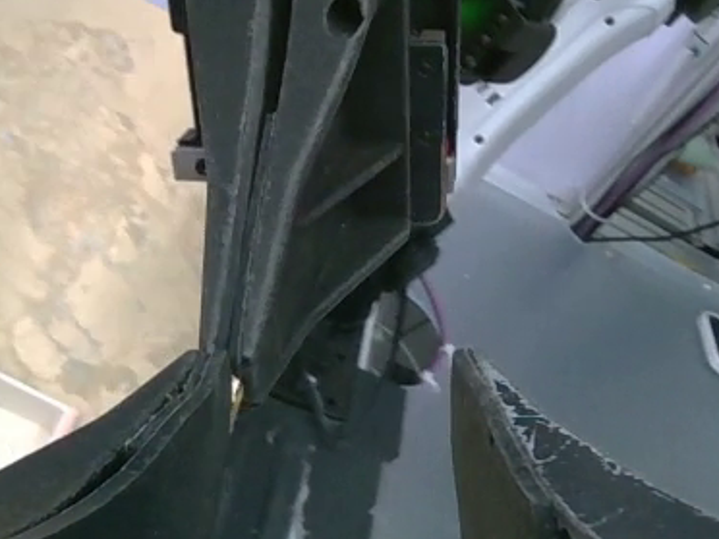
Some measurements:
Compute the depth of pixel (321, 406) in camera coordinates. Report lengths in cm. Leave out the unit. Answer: 56
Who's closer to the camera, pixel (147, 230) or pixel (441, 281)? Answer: pixel (147, 230)
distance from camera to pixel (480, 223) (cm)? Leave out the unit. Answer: 79
